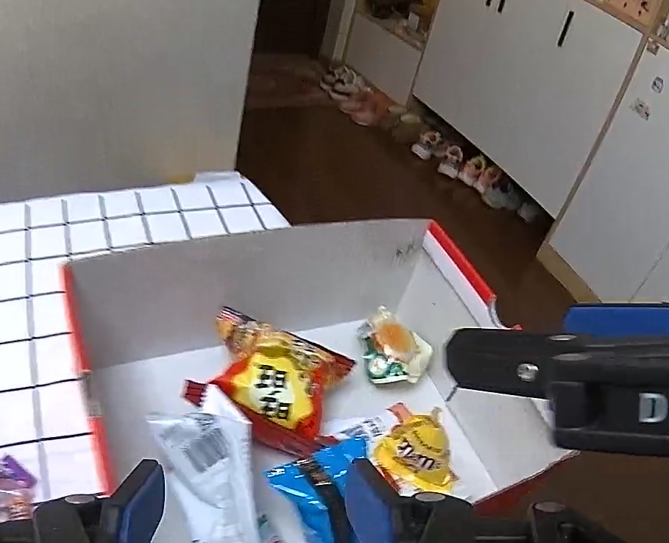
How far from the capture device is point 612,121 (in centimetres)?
165.0

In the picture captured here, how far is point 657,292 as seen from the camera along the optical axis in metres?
1.589

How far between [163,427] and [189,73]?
106.8 centimetres

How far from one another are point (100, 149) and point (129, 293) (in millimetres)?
980

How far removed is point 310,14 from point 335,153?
1.109m

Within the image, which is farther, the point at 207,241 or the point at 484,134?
the point at 484,134

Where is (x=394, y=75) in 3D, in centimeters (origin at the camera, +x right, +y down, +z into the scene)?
(31.6, -98.1, 263.0)

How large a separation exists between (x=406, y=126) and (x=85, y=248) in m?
2.172

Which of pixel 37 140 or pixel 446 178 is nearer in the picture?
pixel 37 140

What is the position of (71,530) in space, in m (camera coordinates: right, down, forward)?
(-0.043, 0.043, 0.077)

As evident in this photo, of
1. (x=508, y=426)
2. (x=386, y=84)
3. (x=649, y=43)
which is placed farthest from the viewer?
(x=386, y=84)

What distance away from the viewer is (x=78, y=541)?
7.3cm

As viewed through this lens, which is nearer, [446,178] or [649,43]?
[649,43]

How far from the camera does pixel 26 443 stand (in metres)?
0.312

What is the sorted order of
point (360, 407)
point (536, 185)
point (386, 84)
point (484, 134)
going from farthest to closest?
point (386, 84) > point (484, 134) > point (536, 185) > point (360, 407)

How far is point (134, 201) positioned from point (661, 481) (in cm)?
163.4

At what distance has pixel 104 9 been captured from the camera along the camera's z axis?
0.971 m

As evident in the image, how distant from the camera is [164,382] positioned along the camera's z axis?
0.378m

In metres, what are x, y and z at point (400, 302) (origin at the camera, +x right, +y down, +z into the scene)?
(0.058, 0.026, 0.478)

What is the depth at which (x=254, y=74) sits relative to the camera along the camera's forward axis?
2683 millimetres

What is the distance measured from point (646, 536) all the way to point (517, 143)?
1.458m

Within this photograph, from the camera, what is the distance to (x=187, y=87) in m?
1.193

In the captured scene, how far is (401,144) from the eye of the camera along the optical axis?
2504 millimetres
